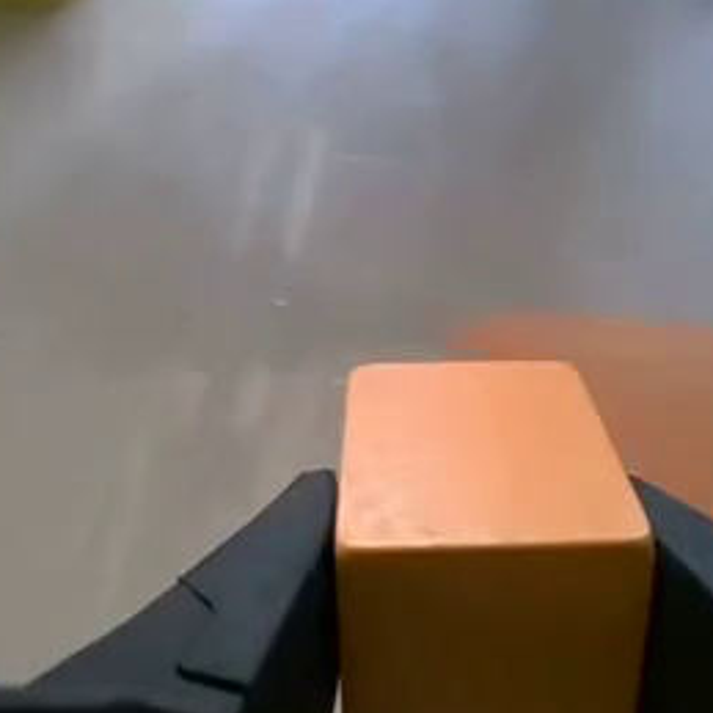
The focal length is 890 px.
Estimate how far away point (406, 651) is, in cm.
8.5
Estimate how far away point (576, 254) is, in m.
0.299
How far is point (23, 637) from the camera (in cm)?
22.9
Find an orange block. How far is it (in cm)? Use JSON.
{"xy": [483, 485], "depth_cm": 8.9}
